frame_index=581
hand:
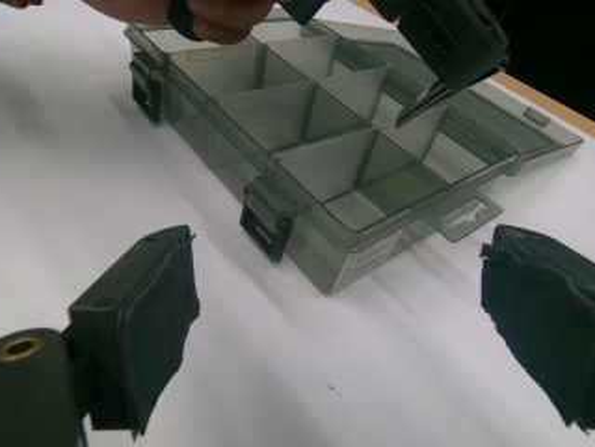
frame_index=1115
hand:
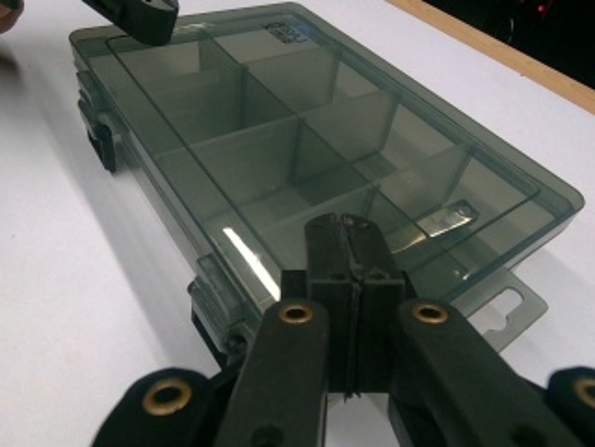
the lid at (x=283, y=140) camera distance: 17.7 centimeters
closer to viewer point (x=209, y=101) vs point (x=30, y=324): point (x=30, y=324)
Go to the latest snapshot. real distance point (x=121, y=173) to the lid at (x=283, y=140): 8.2 centimeters
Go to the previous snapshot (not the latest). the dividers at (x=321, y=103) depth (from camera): 22.4 centimeters
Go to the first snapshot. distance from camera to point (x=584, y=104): 141.9 centimeters
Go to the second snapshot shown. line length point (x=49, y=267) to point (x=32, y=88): 13.5 centimeters
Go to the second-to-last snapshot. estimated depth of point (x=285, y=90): 21.3 centimeters
